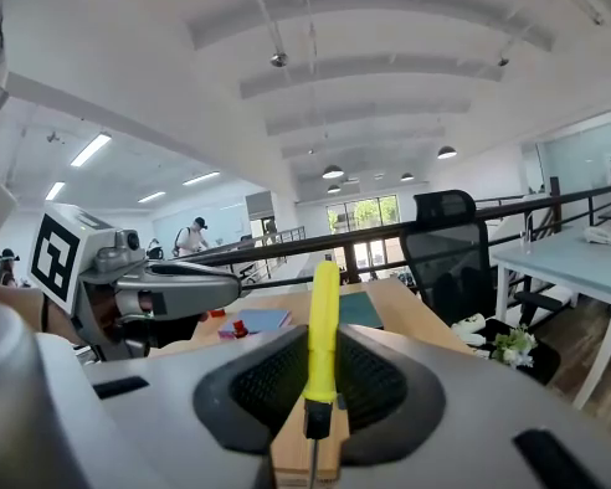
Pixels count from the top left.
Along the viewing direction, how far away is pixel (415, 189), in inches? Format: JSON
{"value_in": 248.1}
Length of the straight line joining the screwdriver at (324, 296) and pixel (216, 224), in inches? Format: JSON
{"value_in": 259.8}
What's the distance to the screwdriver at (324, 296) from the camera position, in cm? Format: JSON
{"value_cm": 11.8}
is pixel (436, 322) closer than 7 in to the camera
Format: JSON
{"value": false}
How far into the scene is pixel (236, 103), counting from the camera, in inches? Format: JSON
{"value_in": 114.1}
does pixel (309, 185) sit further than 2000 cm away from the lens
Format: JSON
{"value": false}
